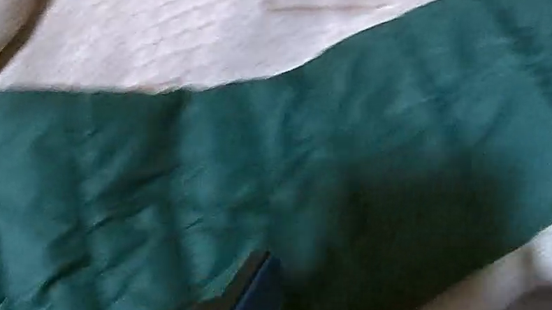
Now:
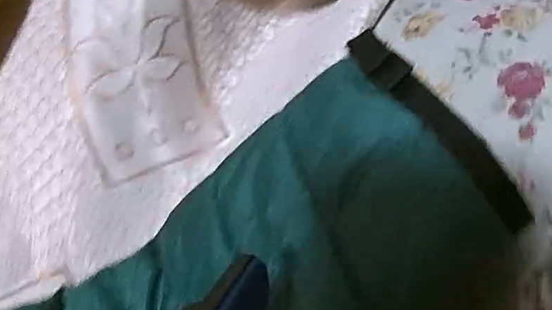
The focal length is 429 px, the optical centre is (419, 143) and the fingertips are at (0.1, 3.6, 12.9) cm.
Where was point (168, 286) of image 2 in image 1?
[317, 105]
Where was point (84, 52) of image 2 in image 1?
out of view
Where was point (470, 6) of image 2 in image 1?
out of view
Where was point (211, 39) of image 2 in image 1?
out of view
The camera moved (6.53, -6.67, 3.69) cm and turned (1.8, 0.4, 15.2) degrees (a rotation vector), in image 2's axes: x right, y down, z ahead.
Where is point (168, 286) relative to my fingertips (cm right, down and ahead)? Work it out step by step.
Same point in image 1: (317, 105)
Lens distortion: too large to triangulate
Estimated depth: about 17.3 cm
Right of the camera: about -12.1 cm
Down from the camera: about 6.9 cm
Offset = (right, down, depth) - fingertips = (-12.1, 6.9, 17.3) - (0.1, 3.6, 12.9) = (-12.2, 3.3, 4.4) cm
Between the fingers? no
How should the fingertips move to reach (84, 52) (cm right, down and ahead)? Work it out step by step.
Same point in image 1: out of view, so can't triangulate
Estimated depth: about 17.4 cm
Right of the camera: about -17.9 cm
Down from the camera: about -4.9 cm
Offset = (right, down, depth) - fingertips = (-17.9, -4.9, 17.4) - (0.1, 3.6, 12.9) = (-18.0, -8.5, 4.5) cm
Between the fingers? no
